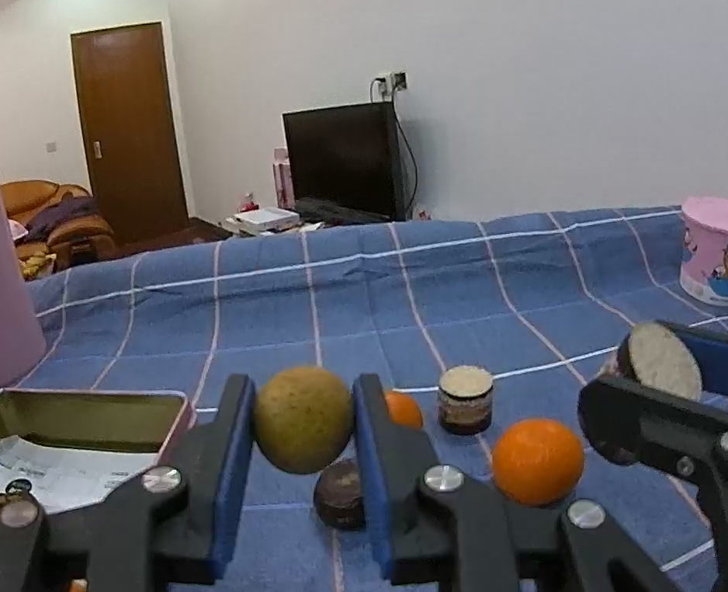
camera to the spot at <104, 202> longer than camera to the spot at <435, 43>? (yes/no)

Yes.

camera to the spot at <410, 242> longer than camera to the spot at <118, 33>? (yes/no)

No.

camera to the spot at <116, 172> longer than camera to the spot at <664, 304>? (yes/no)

Yes.

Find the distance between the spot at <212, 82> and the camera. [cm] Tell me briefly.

The camera is separated from the spot at <212, 82> by 317 centimeters.

